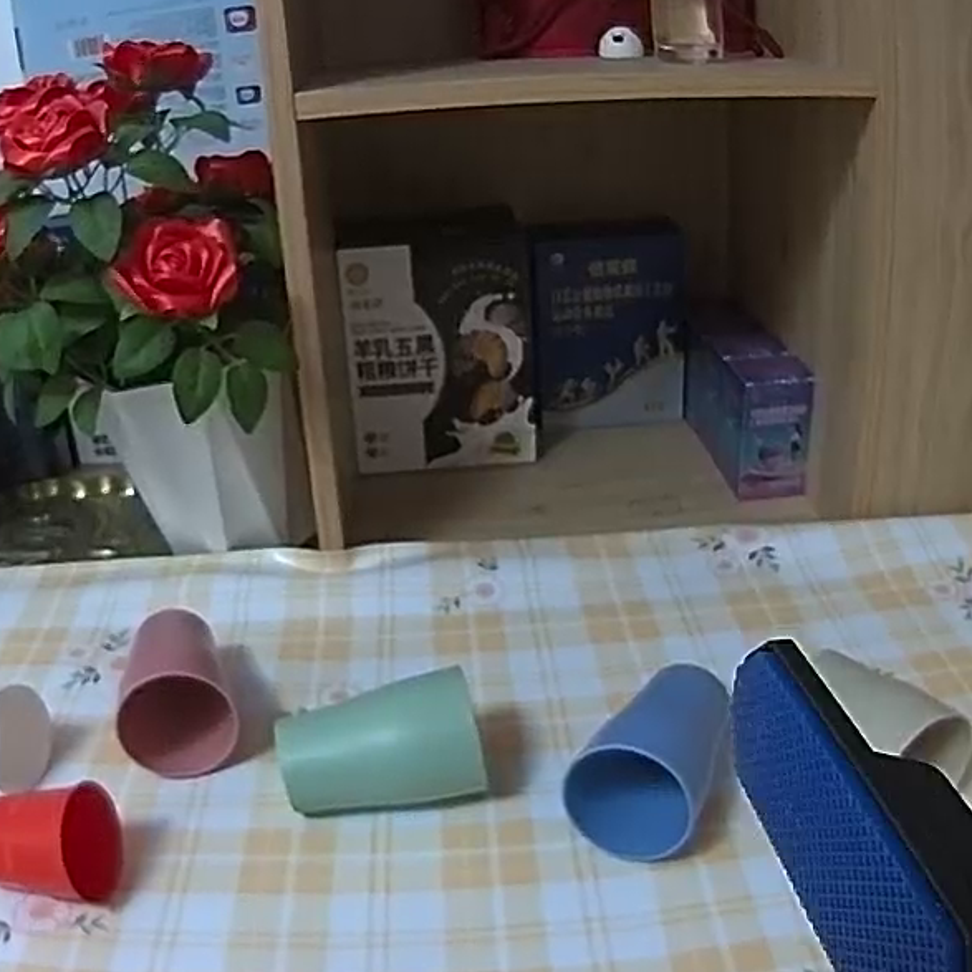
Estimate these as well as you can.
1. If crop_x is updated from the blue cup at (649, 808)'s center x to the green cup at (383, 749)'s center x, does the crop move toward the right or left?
left
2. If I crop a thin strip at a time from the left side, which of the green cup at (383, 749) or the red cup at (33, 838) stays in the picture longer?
the green cup
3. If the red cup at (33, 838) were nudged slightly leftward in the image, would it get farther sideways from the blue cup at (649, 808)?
yes
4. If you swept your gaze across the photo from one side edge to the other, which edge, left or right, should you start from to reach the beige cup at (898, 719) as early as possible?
right
